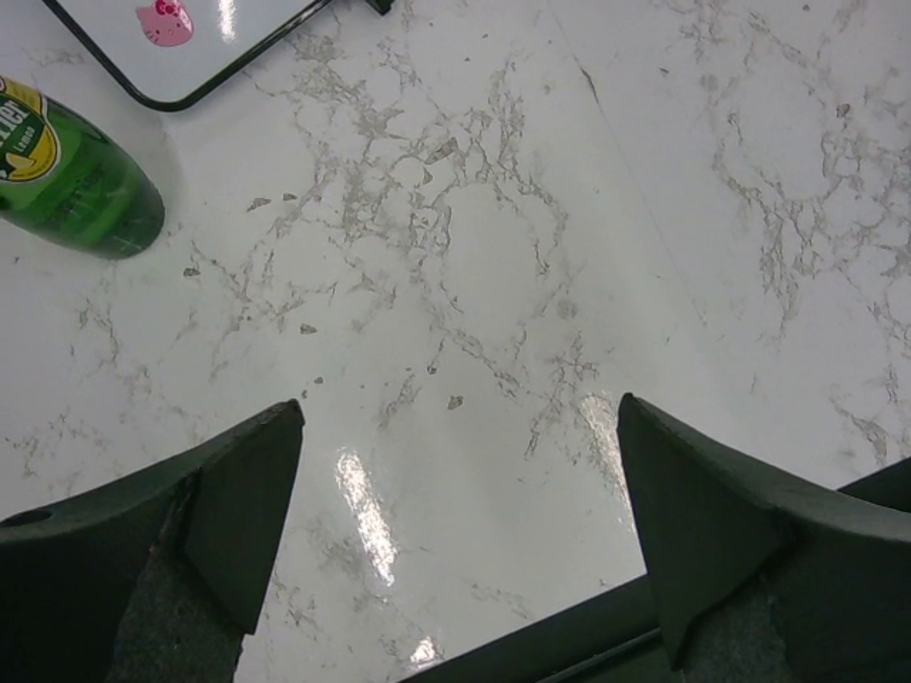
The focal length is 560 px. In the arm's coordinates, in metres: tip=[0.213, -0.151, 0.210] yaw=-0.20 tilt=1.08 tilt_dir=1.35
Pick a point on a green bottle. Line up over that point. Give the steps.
Green bottle: pixel (71, 188)
Where the gripper would land: (453, 439)
Error right in the image ≈ -0.192 m
Error up in the image ≈ 0.122 m
Image right, in the arm's axes = (cos(yaw), sin(yaw)) = (cos(-0.20), sin(-0.20)) = (0.980, -0.199)
Image up, in the arm's axes = (-sin(yaw), cos(yaw)) = (0.199, 0.980)
Move = error right × image right + error up × image up = -0.192 × (0.980, -0.199) + 0.122 × (0.199, 0.980) = (-0.164, 0.158) m
New position = tip + move = (0.213, -0.151) + (-0.164, 0.158) = (0.049, 0.007) m
Length of the move = √((-0.164)² + 0.158²) = 0.228 m
Lined up before moving (within 0.02 m)? 0.228 ≥ 0.02, so no
